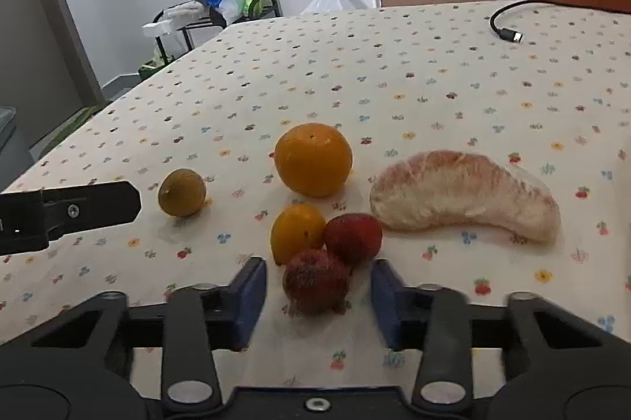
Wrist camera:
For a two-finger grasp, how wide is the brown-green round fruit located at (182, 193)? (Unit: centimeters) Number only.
2.7
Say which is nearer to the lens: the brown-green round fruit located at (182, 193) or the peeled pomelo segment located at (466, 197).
peeled pomelo segment
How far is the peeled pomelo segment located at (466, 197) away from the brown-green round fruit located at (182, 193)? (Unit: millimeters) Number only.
143
